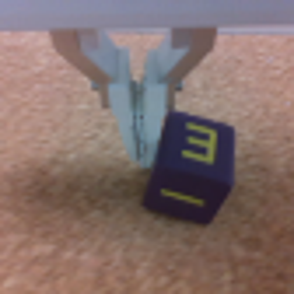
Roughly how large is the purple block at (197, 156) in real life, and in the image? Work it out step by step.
True size ≈ 4.5 cm
Edges: (182, 214), (208, 120)
Size in the image = √((208 − 182)² + (214 − 120)²) = 98 px
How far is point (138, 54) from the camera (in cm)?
28.3
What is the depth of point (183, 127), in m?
0.165
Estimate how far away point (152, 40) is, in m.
0.296
